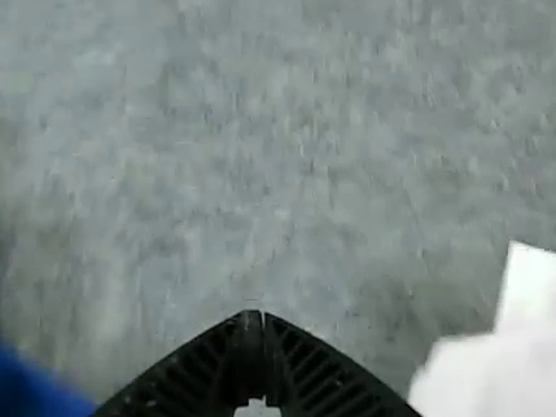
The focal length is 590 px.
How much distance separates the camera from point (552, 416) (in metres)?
0.150

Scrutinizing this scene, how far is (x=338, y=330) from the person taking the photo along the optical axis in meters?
0.176

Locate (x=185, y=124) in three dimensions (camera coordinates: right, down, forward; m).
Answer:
(-0.035, -0.031, 0.224)

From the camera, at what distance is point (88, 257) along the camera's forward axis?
0.210m

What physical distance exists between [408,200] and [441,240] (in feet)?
0.056

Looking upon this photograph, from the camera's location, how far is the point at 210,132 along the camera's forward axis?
8.65 inches

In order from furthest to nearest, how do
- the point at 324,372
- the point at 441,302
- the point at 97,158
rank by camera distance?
the point at 97,158
the point at 441,302
the point at 324,372

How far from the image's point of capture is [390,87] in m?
0.209

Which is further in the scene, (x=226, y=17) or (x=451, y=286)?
(x=226, y=17)

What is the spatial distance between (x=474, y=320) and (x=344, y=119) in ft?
0.269

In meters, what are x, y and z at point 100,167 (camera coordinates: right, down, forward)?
(-0.067, -0.015, 0.226)

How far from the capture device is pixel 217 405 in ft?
0.344

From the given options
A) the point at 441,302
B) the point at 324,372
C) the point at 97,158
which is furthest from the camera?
the point at 97,158

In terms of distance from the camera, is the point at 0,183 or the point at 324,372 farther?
the point at 0,183

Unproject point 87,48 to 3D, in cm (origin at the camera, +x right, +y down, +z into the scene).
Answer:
(-8.0, -6.7, 25.4)

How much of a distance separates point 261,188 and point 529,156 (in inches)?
3.42

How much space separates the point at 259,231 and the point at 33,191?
9.4 centimetres

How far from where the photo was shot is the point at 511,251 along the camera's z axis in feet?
0.566

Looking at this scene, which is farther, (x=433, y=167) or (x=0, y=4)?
(x=0, y=4)

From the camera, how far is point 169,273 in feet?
0.652

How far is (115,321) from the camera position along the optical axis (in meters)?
0.196

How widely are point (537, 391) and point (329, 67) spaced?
0.423 ft

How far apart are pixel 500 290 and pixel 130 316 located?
11.7 centimetres
